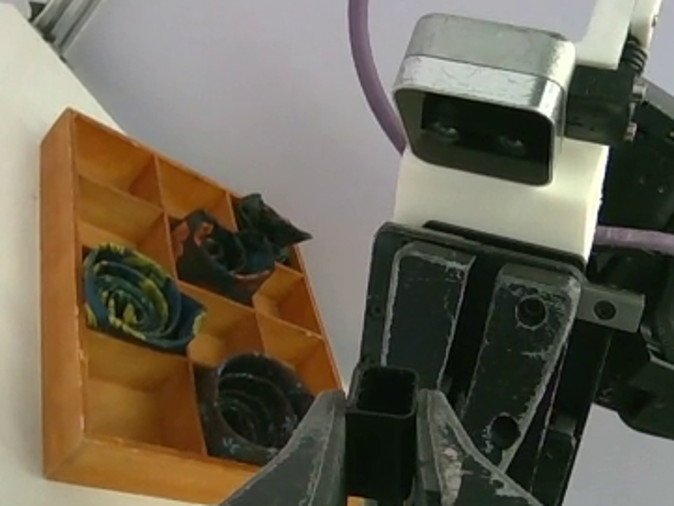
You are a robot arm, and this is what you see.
Which is closer: the spot at pixel 262,497, the spot at pixel 357,238?
the spot at pixel 262,497
how much deeper in the frame is the spot at pixel 603,463 than the spot at pixel 176,465
29.3cm
which one closer to camera, the spot at pixel 144,28 or the spot at pixel 538,142?
the spot at pixel 538,142
From the camera, how far is the spot at pixel 338,256?
82.0cm
